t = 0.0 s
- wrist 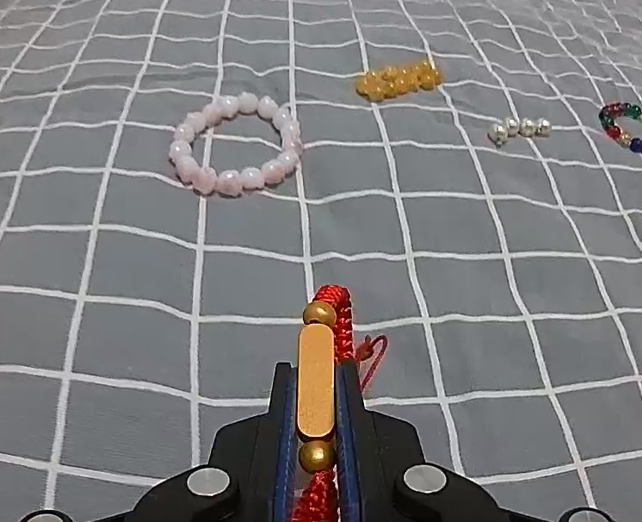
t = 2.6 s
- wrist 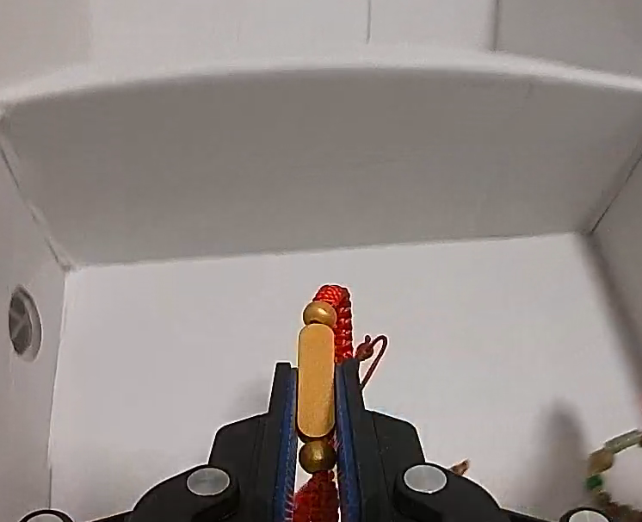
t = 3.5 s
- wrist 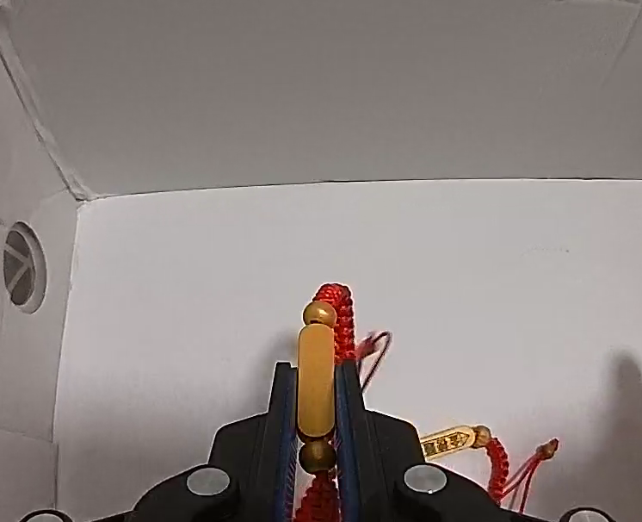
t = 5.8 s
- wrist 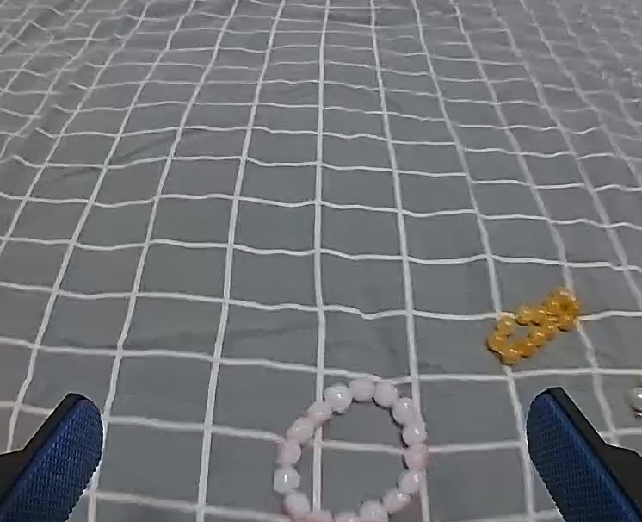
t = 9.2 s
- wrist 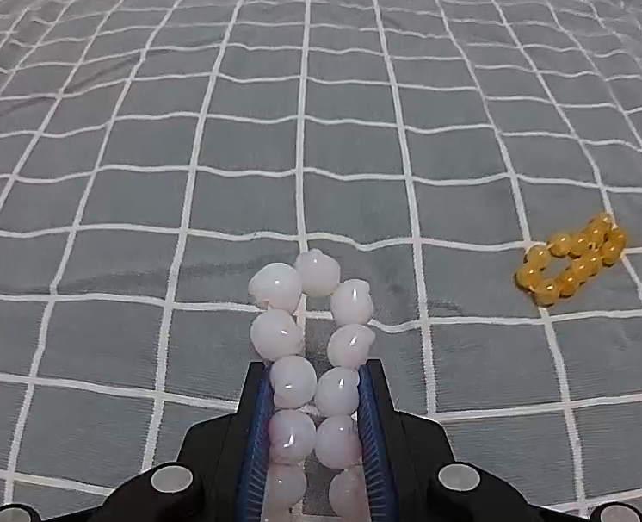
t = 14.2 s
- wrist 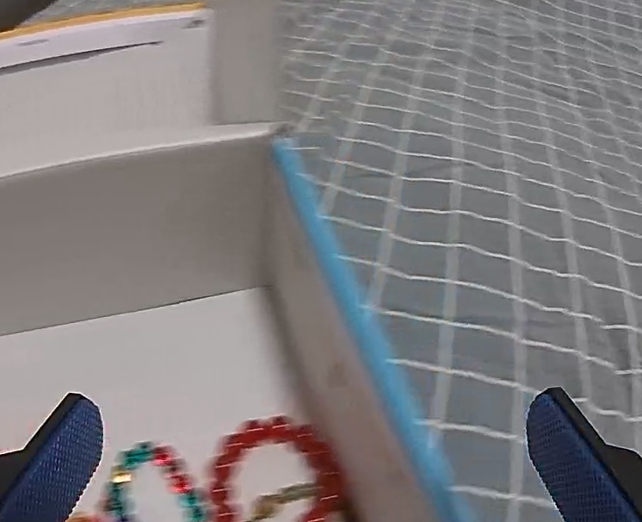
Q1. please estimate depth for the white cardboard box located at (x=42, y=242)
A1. 26.5 centimeters

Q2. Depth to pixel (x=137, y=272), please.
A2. 30.6 centimeters

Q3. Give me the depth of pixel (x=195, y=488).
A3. 25.7 centimeters

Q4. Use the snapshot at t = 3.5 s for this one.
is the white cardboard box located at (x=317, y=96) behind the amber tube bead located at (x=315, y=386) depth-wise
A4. Yep

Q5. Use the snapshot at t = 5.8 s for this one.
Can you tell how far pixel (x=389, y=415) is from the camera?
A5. 24.0 centimeters

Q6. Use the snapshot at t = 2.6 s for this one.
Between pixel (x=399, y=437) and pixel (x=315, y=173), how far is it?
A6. 17.3 centimeters

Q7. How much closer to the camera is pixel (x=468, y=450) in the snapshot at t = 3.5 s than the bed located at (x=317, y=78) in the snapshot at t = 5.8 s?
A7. 23.3 centimeters

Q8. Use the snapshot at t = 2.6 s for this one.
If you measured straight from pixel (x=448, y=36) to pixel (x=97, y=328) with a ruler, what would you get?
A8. 36.5 centimeters

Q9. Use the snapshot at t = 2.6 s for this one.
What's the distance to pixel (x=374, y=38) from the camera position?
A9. 41.7 centimeters

